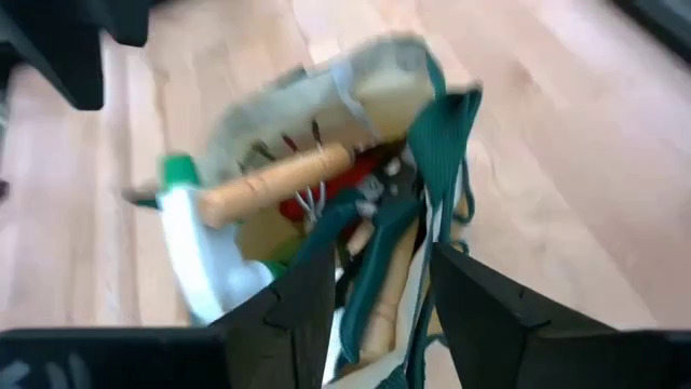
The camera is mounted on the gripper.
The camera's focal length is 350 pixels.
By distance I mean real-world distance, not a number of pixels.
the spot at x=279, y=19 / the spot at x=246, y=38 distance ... 0.049 metres
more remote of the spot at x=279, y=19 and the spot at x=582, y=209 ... The spot at x=279, y=19
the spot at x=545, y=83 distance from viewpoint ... 0.331 metres
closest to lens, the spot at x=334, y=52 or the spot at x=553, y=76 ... The spot at x=553, y=76
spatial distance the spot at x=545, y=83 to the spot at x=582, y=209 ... 0.130 metres
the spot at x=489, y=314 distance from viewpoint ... 0.069 metres
